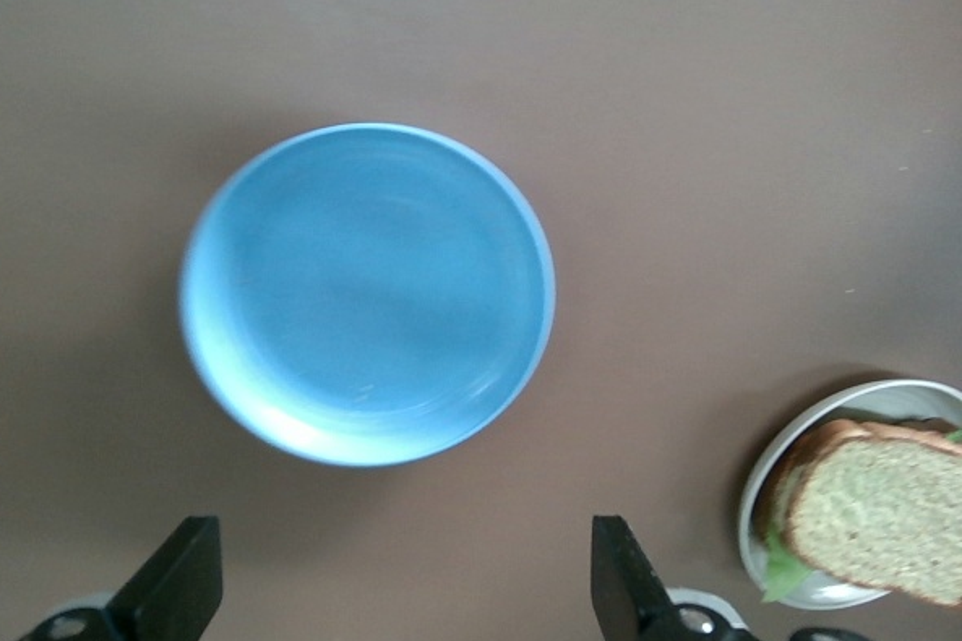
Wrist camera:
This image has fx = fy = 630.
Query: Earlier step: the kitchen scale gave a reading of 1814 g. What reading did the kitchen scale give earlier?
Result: The kitchen scale read 1814 g.
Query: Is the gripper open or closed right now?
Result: The gripper is open, with its two fingers spread well apart.
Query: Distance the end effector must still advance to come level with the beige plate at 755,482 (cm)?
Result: 27.0
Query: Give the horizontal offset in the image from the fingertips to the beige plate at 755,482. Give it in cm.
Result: 22.6 right
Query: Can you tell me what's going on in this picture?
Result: An empty blue plate sits on a plain brownish surface, with a sandwich in a pale dish at the right edge and two black gripper fingers at the bottom.
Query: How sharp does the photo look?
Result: It looks a little soft and grainy, though the main objects are still easy to make out.
